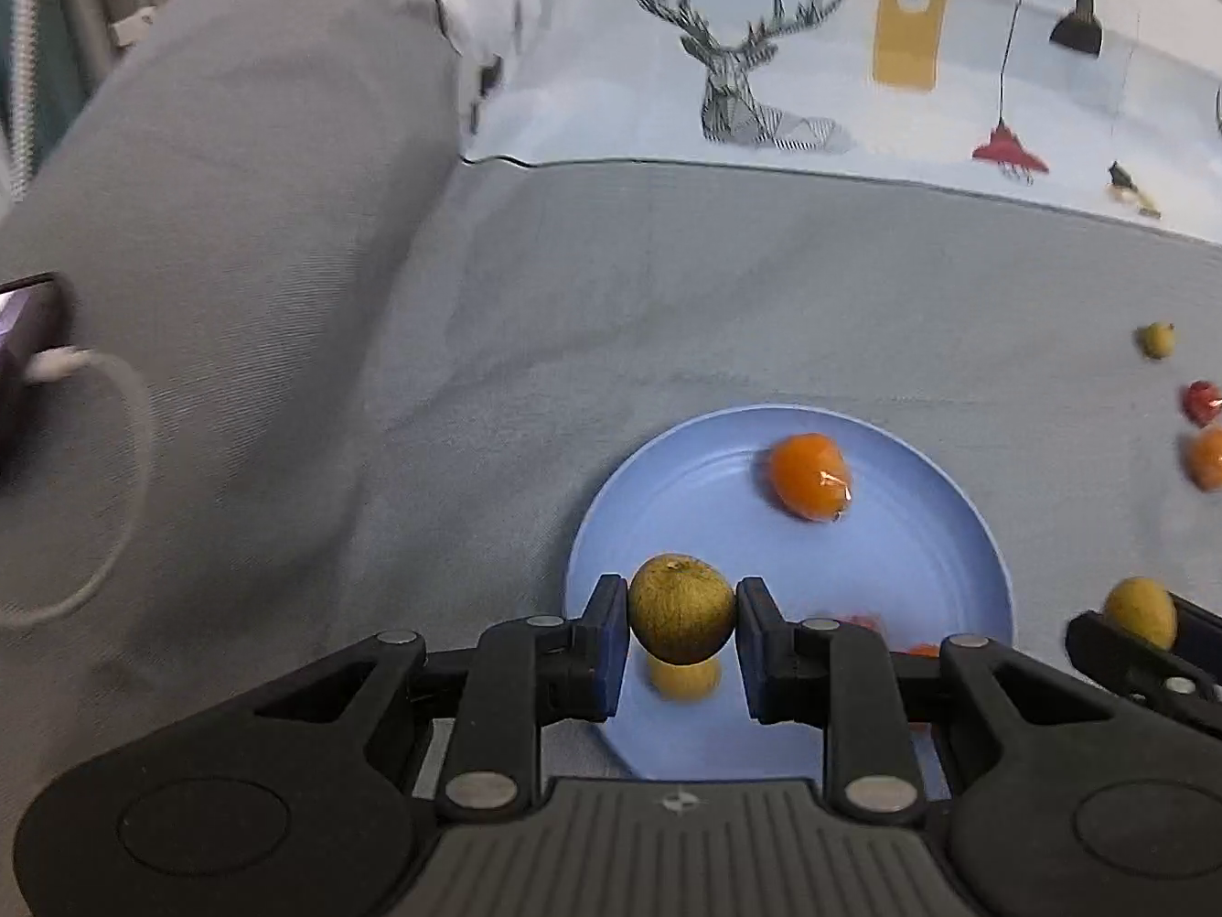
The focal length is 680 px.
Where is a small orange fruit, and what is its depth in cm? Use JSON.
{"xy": [809, 471], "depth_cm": 30.8}
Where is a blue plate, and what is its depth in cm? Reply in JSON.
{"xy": [911, 558], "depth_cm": 30.8}
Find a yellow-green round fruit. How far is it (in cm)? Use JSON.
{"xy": [1140, 603], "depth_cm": 16.3}
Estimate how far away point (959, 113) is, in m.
0.53
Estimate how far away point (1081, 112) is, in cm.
52.9
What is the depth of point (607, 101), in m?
0.51
